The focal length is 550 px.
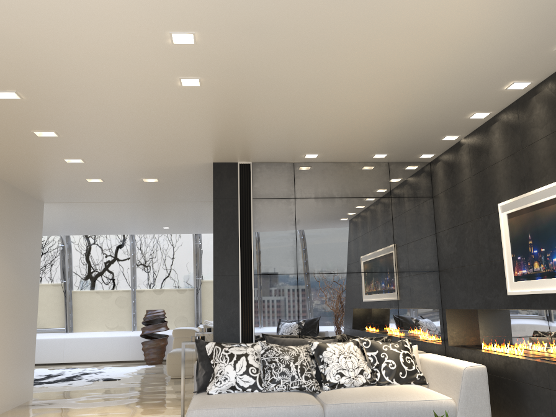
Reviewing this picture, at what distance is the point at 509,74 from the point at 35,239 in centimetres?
685

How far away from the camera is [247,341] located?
20.0ft

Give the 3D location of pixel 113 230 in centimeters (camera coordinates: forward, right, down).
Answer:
(1169, -349, 47)

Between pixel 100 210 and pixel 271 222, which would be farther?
pixel 100 210

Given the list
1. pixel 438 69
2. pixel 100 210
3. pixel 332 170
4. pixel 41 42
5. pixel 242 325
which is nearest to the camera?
pixel 41 42

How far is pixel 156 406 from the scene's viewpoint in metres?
7.17

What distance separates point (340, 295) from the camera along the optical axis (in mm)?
6258

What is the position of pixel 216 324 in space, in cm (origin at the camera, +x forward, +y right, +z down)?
(608, -67, 127)

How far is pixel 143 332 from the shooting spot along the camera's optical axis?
12.7 metres

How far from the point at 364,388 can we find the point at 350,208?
2.09 m

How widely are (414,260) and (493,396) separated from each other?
176cm

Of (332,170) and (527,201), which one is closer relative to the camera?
(527,201)

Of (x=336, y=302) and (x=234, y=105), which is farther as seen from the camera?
(x=336, y=302)

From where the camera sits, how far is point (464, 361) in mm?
5205

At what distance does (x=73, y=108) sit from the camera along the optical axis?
4.58 m

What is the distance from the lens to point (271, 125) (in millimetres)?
5148

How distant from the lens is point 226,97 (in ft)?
14.5

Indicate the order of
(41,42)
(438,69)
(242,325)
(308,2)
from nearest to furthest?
(308,2), (41,42), (438,69), (242,325)

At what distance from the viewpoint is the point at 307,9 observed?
3135 millimetres

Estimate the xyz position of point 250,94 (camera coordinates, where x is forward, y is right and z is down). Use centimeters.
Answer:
(438, -22, -91)

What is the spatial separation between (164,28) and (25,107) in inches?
73.7

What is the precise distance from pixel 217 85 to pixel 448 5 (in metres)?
1.79

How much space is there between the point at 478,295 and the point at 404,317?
1.08 meters
